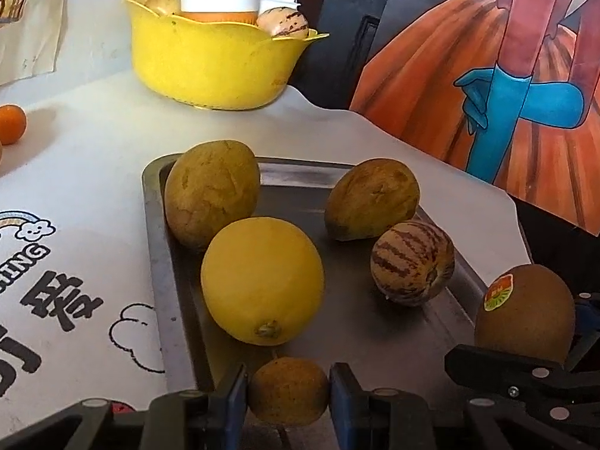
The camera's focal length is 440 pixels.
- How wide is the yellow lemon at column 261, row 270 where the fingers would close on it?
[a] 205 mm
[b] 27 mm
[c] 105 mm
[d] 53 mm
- d
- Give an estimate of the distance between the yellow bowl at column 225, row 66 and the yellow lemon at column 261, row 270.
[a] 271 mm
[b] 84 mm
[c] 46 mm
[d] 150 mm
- a
